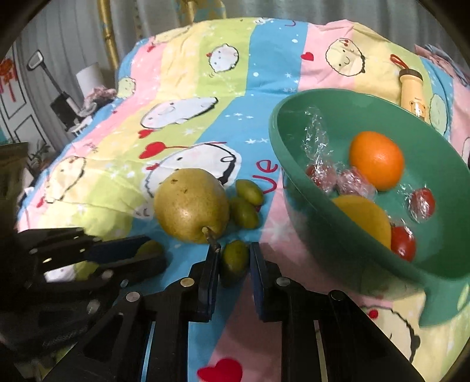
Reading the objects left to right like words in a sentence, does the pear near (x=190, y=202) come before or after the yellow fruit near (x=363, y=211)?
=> before
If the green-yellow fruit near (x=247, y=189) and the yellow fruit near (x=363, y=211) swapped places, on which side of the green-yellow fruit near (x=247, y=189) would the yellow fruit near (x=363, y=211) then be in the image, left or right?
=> left
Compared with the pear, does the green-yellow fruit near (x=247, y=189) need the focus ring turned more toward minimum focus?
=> no
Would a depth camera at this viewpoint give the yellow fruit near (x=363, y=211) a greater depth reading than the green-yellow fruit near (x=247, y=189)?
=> no
